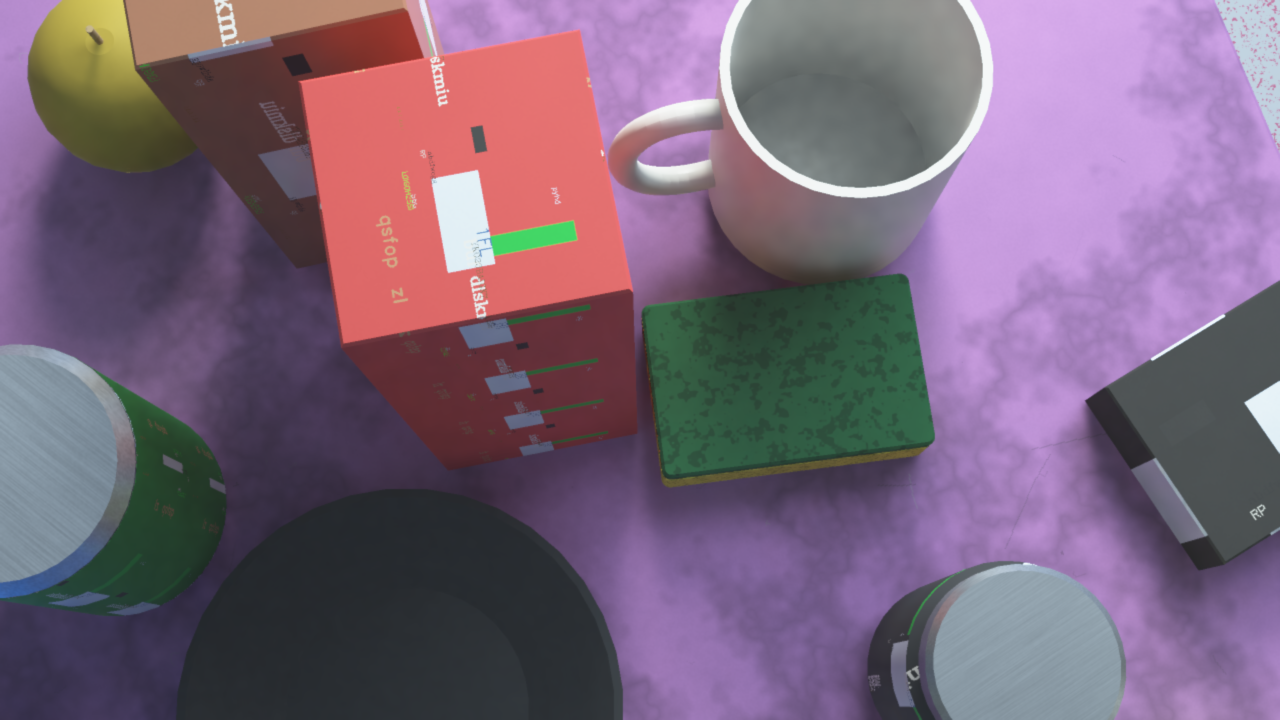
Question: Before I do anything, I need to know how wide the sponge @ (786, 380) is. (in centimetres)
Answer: 6.3

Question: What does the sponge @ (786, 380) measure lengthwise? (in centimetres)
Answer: 9.4

